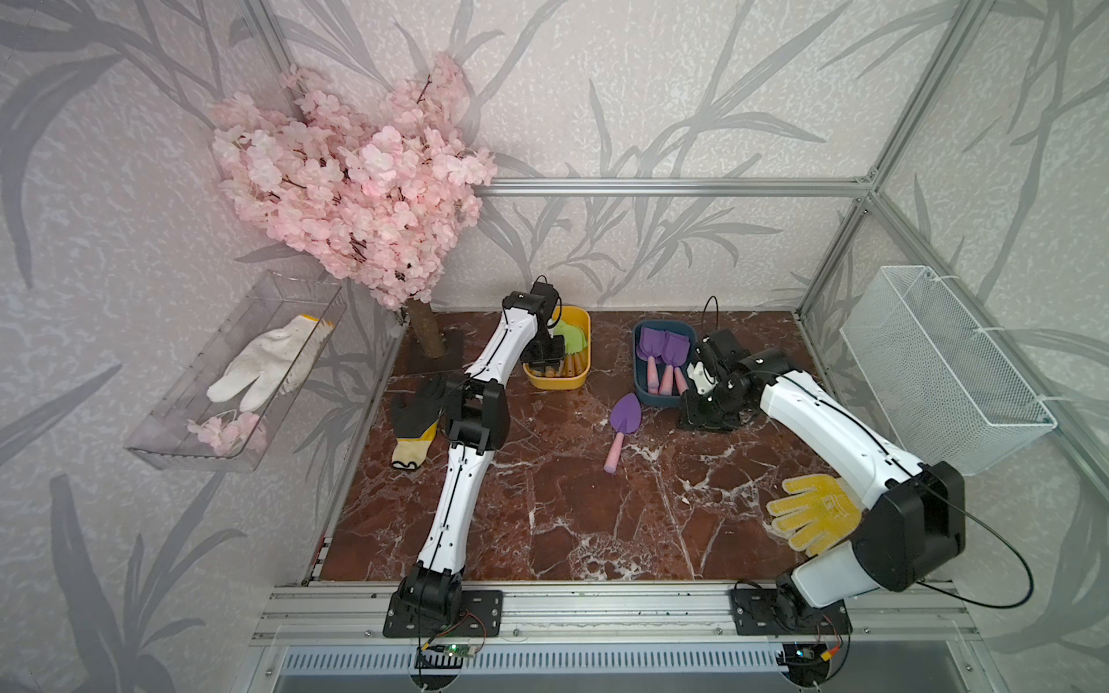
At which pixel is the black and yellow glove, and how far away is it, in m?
(409, 392), 1.057 m
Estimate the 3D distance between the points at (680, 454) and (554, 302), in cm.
44.1
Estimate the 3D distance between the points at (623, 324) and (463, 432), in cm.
62.9
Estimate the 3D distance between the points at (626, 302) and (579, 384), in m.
0.340
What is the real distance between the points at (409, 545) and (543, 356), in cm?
45.9
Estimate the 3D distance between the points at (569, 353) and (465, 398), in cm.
42.4
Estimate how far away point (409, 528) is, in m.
0.851
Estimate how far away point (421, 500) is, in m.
0.887
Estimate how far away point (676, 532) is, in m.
0.844
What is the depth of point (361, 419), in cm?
106.5
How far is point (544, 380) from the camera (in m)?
1.028
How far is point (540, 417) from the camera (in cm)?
101.4
